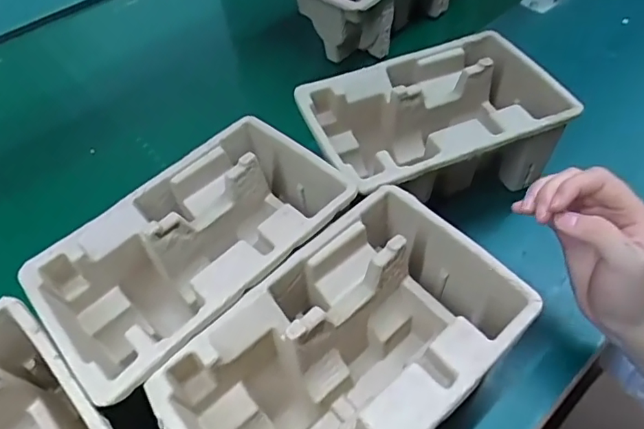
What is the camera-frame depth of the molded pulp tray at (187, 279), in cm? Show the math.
Edge pixels: (58, 350), (332, 165)
Real size parallel to the image plane ≈ 26.4 cm
Size in the image = √((332 − 58)² + (350 − 165)²) = 331 px
Focal length ≈ 510 px
Depth = focal length × real size ÷ size in the image = 510 × 26.4 ÷ 331 = 40.7 cm
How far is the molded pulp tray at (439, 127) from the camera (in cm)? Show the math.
Edge pixels: (329, 160), (569, 91)
Real size parallel to the image plane ≈ 23.9 cm
Size in the image = √((569 − 329)² + (160 − 91)²) = 250 px
Depth = focal length × real size ÷ size in the image = 510 × 23.9 ÷ 250 = 48.8 cm
